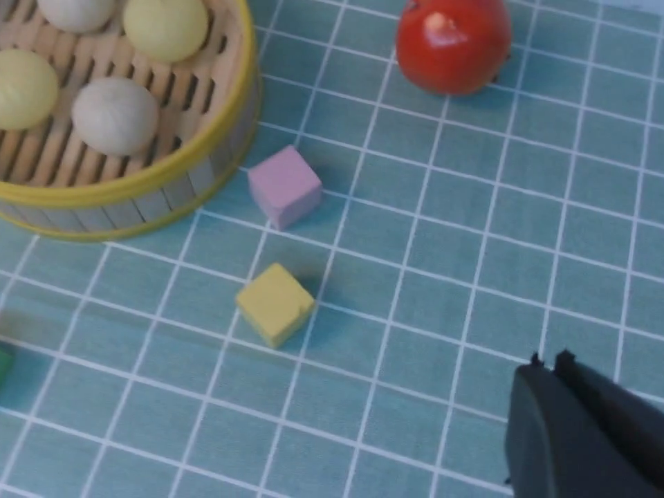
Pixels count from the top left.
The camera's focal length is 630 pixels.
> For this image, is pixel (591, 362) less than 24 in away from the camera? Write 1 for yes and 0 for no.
1
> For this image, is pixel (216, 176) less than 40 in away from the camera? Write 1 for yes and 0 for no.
1
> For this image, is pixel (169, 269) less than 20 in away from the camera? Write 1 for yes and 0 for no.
1
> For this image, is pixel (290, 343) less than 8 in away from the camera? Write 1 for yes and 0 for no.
0
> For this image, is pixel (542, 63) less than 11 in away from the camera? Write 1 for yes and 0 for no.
0
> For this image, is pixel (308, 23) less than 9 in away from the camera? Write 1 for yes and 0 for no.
0
